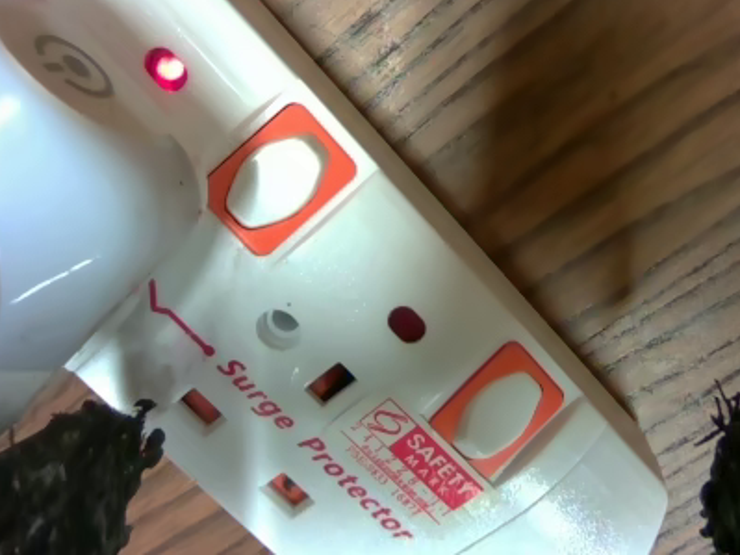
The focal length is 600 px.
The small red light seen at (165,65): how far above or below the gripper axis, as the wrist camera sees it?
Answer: 5.4 cm up
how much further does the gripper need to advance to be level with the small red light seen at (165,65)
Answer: 2.0 cm
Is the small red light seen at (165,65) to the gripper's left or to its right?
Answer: Left
